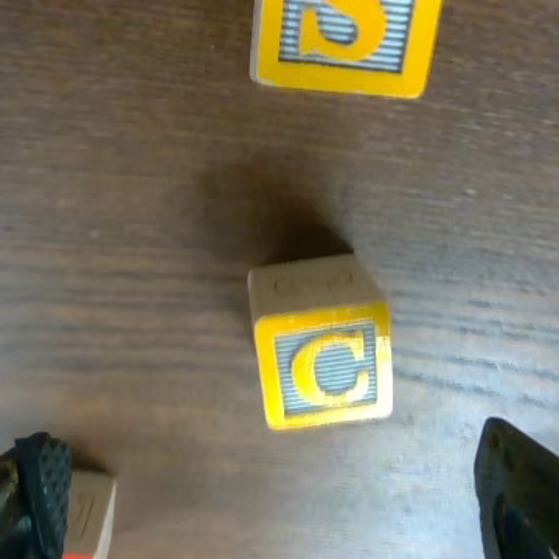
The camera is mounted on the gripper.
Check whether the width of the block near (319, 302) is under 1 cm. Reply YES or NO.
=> NO.
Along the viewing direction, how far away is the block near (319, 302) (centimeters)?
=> 11.1 cm.
